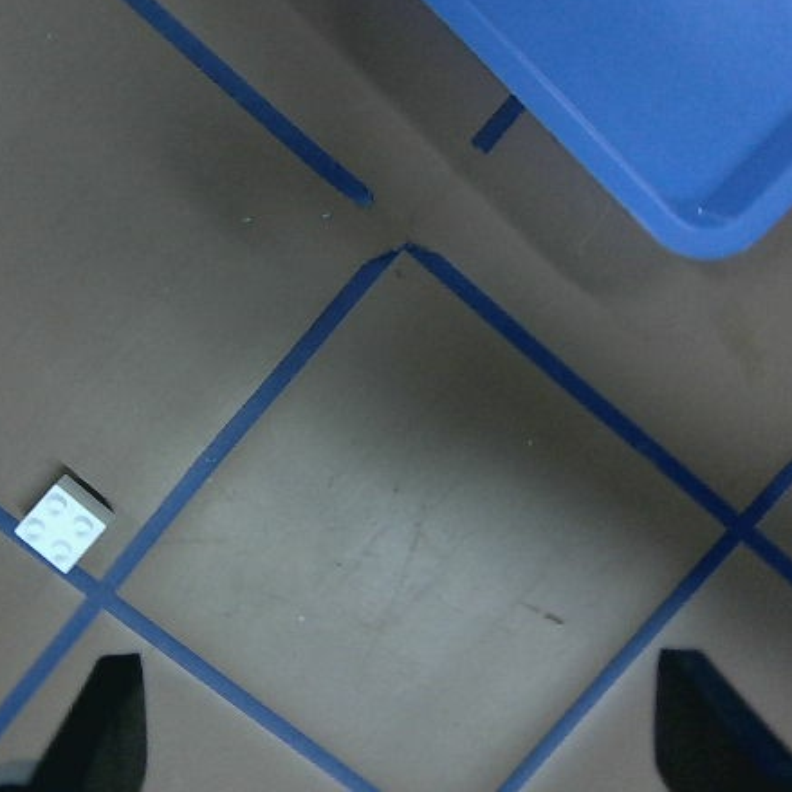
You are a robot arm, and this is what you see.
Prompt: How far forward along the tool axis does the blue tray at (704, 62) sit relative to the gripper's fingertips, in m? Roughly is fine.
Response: 0.27m.

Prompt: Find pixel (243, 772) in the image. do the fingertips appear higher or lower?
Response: Higher.

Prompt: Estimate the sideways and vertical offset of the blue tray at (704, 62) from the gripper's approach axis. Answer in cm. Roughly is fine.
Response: 17cm right; 18cm up.

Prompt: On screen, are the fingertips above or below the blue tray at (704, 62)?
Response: Below.

